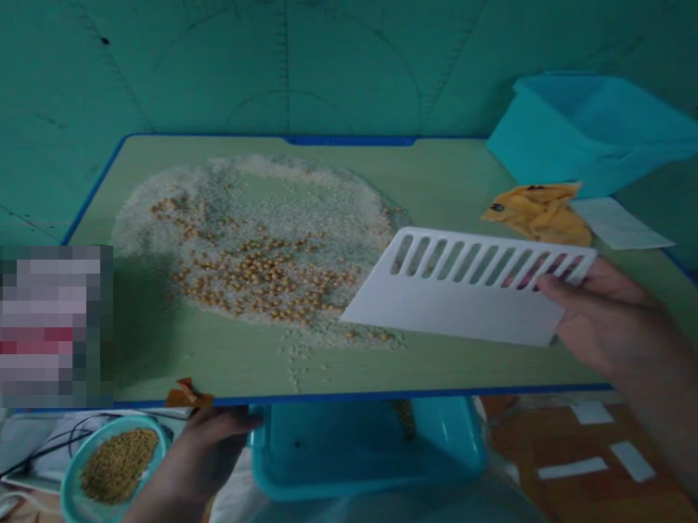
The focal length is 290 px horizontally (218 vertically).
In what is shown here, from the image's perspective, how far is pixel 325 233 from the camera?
31.1cm

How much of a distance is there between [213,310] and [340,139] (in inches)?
14.47

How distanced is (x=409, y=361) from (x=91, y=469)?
0.831 m

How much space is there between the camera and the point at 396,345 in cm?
25.1

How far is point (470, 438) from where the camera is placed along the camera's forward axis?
257 millimetres

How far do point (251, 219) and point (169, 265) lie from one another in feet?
0.345

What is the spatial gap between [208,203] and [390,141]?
0.292 metres

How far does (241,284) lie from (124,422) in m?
0.740

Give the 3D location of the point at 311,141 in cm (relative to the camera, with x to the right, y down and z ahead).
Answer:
(-5.6, -22.8, 42.3)

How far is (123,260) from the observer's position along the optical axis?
0.257m

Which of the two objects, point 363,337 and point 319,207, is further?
point 319,207

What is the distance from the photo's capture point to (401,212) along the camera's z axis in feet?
1.148

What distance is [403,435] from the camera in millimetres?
325

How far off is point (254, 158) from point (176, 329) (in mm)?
296

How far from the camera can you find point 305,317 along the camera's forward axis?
0.247 m

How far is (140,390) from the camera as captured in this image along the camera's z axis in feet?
0.652

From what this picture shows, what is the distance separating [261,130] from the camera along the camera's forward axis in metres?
0.419

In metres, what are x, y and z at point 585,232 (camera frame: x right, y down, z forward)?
(0.249, -0.040, 0.353)

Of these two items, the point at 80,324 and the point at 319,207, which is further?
the point at 319,207

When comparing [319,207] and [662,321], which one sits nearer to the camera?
[662,321]

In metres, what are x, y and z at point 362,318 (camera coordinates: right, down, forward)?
(0.010, 0.064, 0.245)
